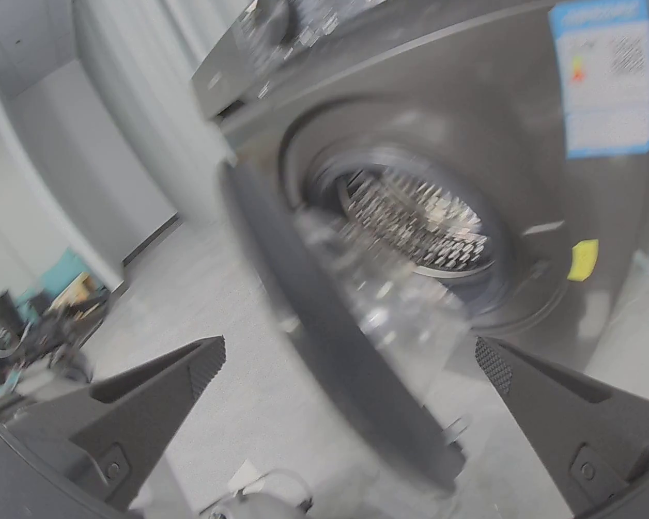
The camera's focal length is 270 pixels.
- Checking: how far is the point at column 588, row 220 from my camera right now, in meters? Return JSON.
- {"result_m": 0.169}
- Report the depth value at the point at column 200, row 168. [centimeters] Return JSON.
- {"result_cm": 178.0}
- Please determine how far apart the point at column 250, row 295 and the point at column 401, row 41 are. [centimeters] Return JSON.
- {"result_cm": 136.1}
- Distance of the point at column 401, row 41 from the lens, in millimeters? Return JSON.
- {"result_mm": 156}
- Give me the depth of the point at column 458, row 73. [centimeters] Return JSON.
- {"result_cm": 15.2}
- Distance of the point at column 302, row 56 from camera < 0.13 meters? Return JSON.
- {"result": false}
